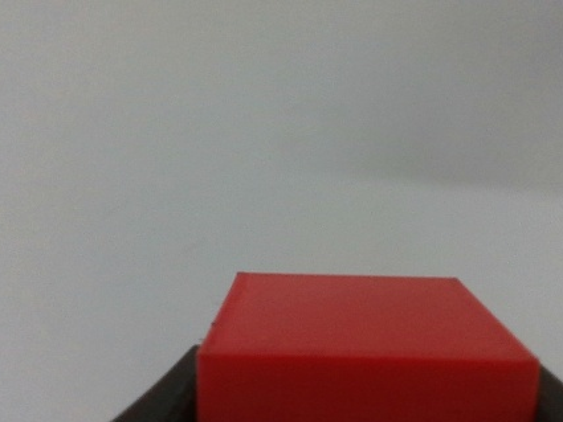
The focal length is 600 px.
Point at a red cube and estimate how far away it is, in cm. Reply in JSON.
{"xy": [367, 376], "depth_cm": 10.0}
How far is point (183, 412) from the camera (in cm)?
9.1
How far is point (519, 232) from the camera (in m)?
0.22
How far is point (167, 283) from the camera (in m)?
0.22
